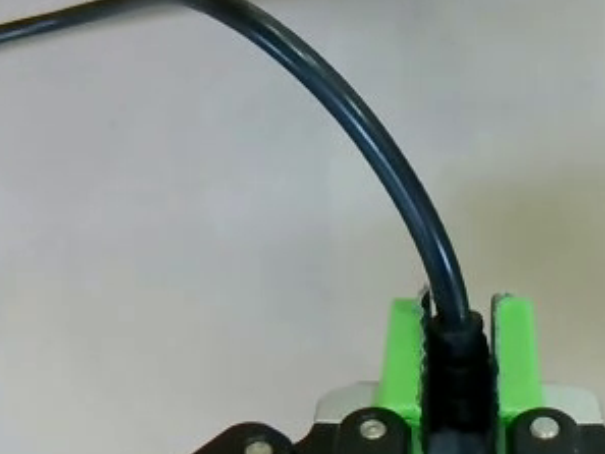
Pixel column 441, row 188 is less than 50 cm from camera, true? Yes.
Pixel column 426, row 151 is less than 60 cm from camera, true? Yes.
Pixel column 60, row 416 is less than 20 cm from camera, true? No.
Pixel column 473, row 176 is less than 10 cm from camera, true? No.
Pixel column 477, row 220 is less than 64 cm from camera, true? Yes.
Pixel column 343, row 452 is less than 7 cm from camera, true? No.
